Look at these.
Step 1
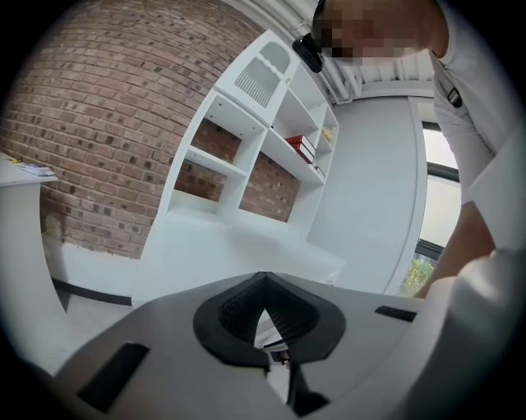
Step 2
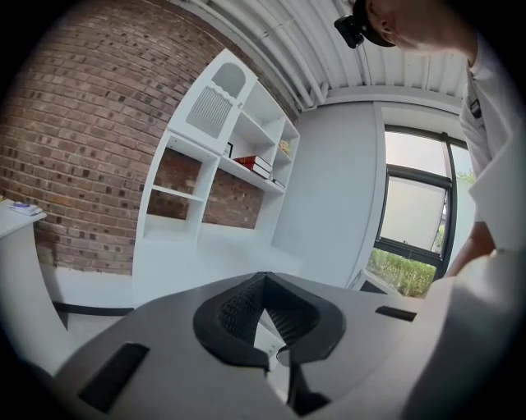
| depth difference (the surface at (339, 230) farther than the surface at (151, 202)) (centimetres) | 42.3 |
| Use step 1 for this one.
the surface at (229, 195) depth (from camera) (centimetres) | 60.6 |
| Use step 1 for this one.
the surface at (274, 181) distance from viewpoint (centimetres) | 103.3 |
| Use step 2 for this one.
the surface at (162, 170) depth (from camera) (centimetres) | 63.4 |
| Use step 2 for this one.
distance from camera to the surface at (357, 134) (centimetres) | 105.7 |
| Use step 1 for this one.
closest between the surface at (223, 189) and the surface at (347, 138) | surface at (223, 189) |
